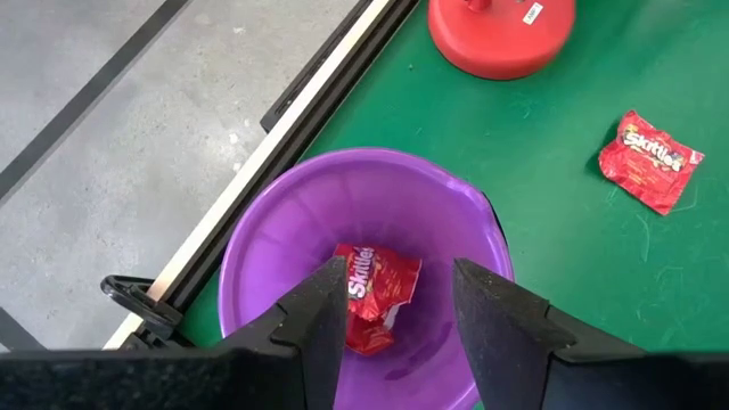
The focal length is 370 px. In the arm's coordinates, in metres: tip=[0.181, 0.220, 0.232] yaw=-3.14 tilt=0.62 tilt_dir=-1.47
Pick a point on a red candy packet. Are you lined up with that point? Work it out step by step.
Red candy packet: pixel (383, 273)
Spot straight below the gripper: (399, 295)
Gap right in the image ≈ -0.012 m
Gap up in the image ≈ 0.017 m
Image right, in the arm's axes = (cos(yaw), sin(yaw)) = (cos(-3.14), sin(-3.14)) = (-1.000, -0.002)
Image up, in the arm's axes = (-sin(yaw), cos(yaw)) = (0.002, -1.000)
Move = gap right × image right + gap up × image up = -0.012 × (-1.000, -0.002) + 0.017 × (0.002, -1.000) = (0.012, -0.017) m
New position = tip + move = (0.181, 0.220) + (0.012, -0.017) = (0.193, 0.203) m
Length of the move = √(0.012² + (-0.017)²) = 0.021 m
Lined up (within 0.02 m)? 0.021 ≥ 0.02, so no
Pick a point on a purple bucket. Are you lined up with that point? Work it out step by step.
Purple bucket: pixel (366, 195)
Spot straight below the gripper: (399, 295)
Gap right in the image ≈ -0.022 m
Gap up in the image ≈ 0.068 m
Image right, in the arm's axes = (cos(yaw), sin(yaw)) = (cos(-3.14), sin(-3.14)) = (-1.000, -0.002)
Image up, in the arm's axes = (-sin(yaw), cos(yaw)) = (0.002, -1.000)
Move = gap right × image right + gap up × image up = -0.022 × (-1.000, -0.002) + 0.068 × (0.002, -1.000) = (0.022, -0.068) m
New position = tip + move = (0.181, 0.220) + (0.022, -0.068) = (0.203, 0.152) m
Length of the move = √(0.022² + (-0.068)²) = 0.071 m
Lined up (within 0.02 m)? 0.071 ≥ 0.02, so no
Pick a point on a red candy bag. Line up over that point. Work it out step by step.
Red candy bag: pixel (649, 164)
Spot straight below the gripper: (399, 295)
Gap right in the image ≈ 0.240 m
Gap up in the image ≈ 0.121 m
Image right, in the arm's axes = (cos(yaw), sin(yaw)) = (cos(-3.14), sin(-3.14)) = (-1.000, -0.002)
Image up, in the arm's axes = (-sin(yaw), cos(yaw)) = (0.002, -1.000)
Move = gap right × image right + gap up × image up = 0.240 × (-1.000, -0.002) + 0.121 × (0.002, -1.000) = (-0.240, -0.121) m
New position = tip + move = (0.181, 0.220) + (-0.240, -0.121) = (-0.059, 0.099) m
Length of the move = √((-0.240)² + (-0.121)²) = 0.269 m
Already lined up (within 0.02 m)? 0.269 ≥ 0.02, so no
